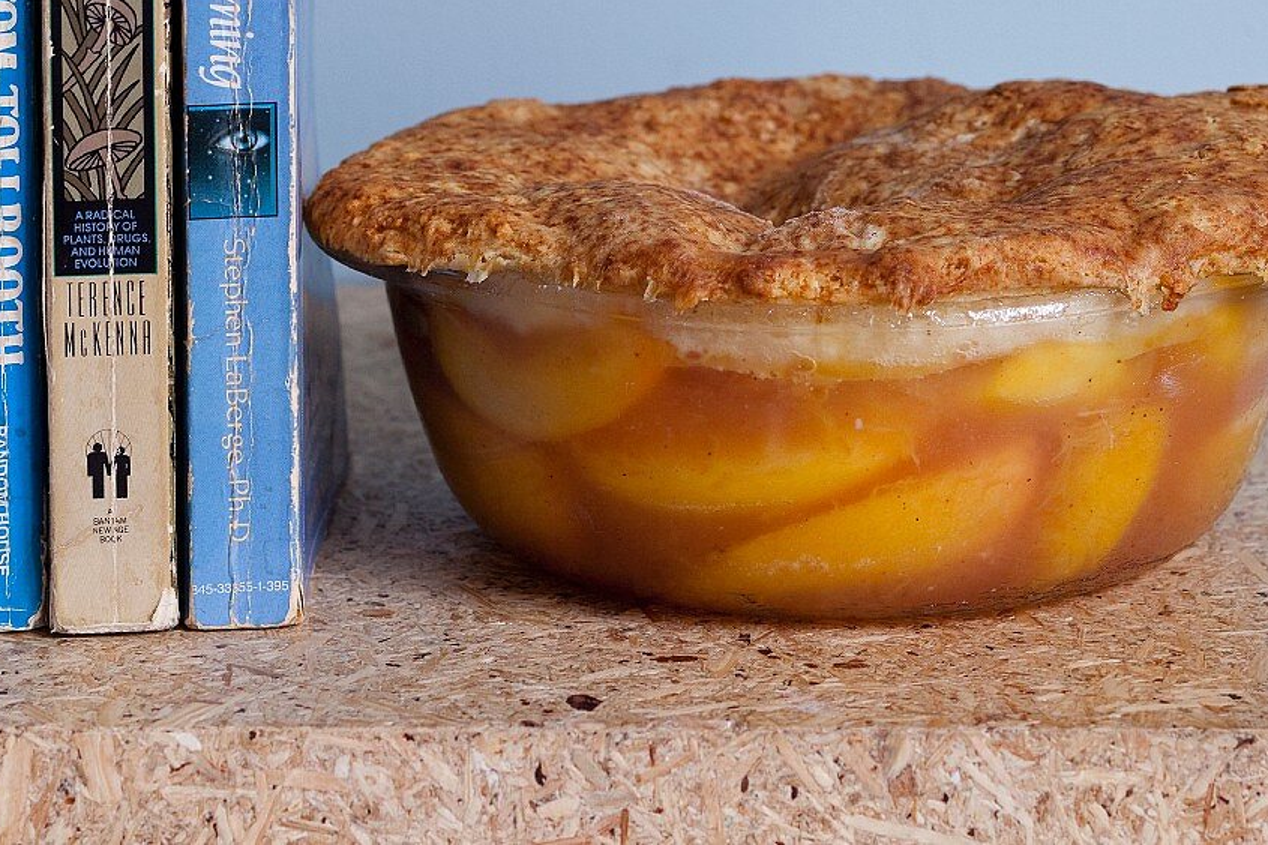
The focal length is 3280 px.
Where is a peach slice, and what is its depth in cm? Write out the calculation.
Pixel: (875, 538)
Edges: (691, 601), (1034, 485)
Span in the image = √((1034 - 691)² + (601 - 485)²) = 362 px
Physical span ≈ 6.6 cm
Depth = focal length · physical span / span in the image = 3280 · 6.6 / 362 = 59.8 cm
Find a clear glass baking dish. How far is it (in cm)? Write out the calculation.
Pixel: (838, 437)
Edges: (428, 431), (1253, 445)
Span in the image = √((1253 - 428)² + (445 - 431)²) = 825 px
Physical span ≈ 15.0 cm
Depth = focal length · physical span / span in the image = 3280 · 15.0 / 825 = 59.6 cm
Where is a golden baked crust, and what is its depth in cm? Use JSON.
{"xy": [869, 191], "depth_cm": 64.6}
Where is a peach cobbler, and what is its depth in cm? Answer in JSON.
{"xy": [853, 323], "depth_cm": 58.0}
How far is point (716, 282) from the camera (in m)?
0.571
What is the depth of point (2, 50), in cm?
59.7
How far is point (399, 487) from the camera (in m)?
0.703
